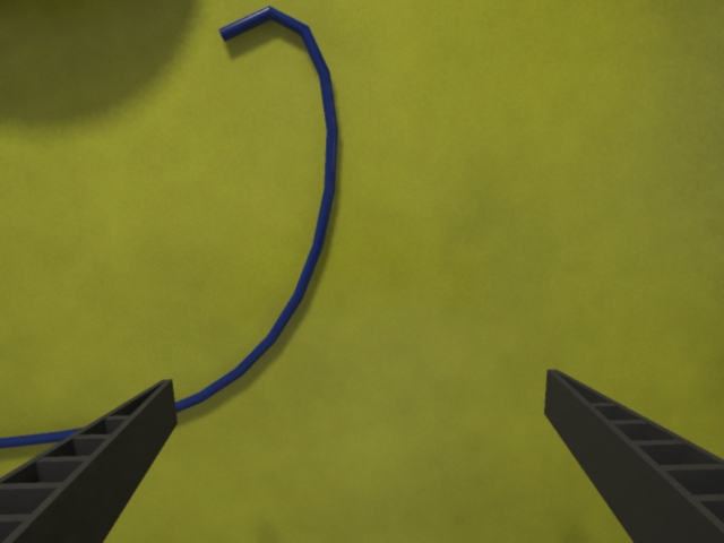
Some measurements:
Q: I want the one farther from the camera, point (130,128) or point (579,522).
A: point (579,522)
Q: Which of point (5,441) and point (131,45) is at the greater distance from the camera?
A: point (5,441)
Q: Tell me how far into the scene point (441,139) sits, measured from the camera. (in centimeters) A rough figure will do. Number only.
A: 16
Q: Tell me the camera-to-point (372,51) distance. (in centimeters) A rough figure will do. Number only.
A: 15
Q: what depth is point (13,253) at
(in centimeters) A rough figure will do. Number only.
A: 16
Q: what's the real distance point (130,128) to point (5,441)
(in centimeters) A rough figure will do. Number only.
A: 12
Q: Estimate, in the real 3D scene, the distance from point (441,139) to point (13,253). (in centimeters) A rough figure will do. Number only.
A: 15
